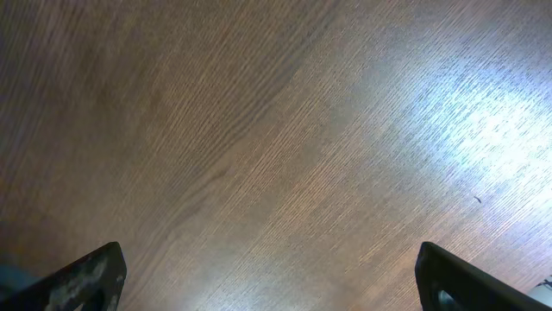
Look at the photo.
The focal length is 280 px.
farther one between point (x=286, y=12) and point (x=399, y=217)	Point (x=399, y=217).
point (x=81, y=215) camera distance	29.8 centimetres.
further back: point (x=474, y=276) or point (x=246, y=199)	Point (x=246, y=199).
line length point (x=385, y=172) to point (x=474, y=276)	21.8 centimetres.
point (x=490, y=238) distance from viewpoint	30.6 centimetres.
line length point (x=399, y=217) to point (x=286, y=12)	23.1 centimetres.
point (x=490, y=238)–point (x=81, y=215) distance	44.7 centimetres.
